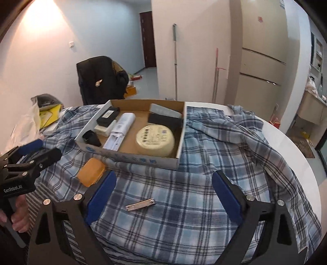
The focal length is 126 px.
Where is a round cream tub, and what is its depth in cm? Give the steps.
Position in the image: (155, 141)
Edges: (135, 138), (174, 142)
Size in the image = sqrt((174 - 135)**2 + (142 - 138)**2) = 39 px
Actual size ~ 6.9 cm
Depth = focal length * actual size / size in the image = 126 * 6.9 / 39 = 22.3 cm
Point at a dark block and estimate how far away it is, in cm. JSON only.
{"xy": [165, 119], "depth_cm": 24.4}
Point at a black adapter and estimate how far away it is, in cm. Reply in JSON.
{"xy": [108, 116], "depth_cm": 29.7}
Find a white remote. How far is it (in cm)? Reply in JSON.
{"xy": [120, 130], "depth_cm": 28.8}
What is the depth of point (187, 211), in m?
0.166
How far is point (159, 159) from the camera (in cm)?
20.7
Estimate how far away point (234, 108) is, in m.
0.352
